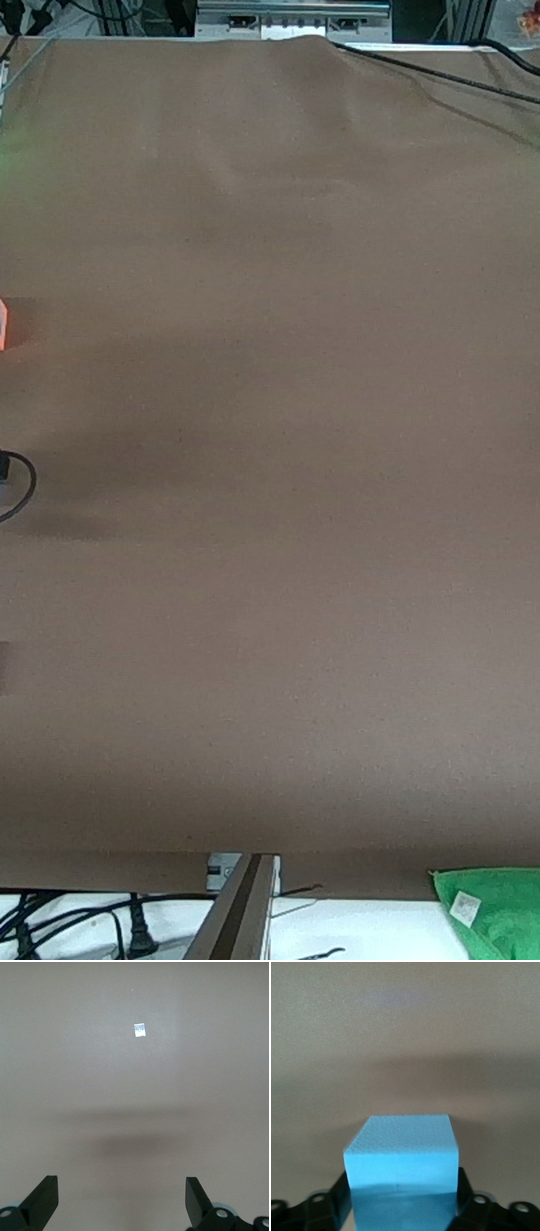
<question>Give the up/down error between the gripper's forward axis and the blue block @ (402,1155), measured in the wrist camera view. Report lengths in cm.</question>
<answer>Should be 3.4 cm up.</answer>
<question>Camera-to-blue block @ (402,1155) range? Report lengths in cm.</question>
<answer>I'd estimate 11.6 cm.</answer>
